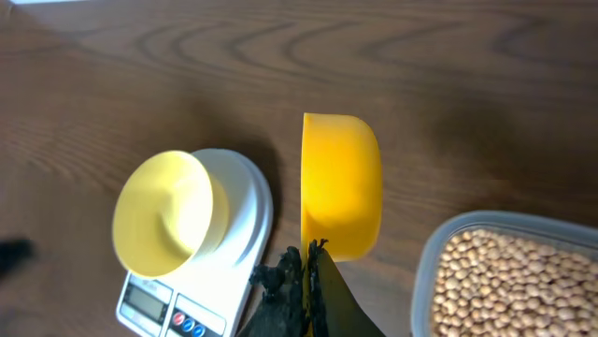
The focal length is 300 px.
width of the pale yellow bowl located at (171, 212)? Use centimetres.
11.7 centimetres
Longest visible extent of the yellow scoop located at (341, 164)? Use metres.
0.058 metres
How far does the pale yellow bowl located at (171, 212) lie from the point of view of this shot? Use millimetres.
328 millimetres
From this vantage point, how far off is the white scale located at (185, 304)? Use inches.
12.3 inches
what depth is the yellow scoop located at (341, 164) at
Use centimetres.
11.1 centimetres
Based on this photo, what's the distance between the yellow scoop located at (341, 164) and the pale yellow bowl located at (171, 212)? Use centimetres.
26.9 centimetres
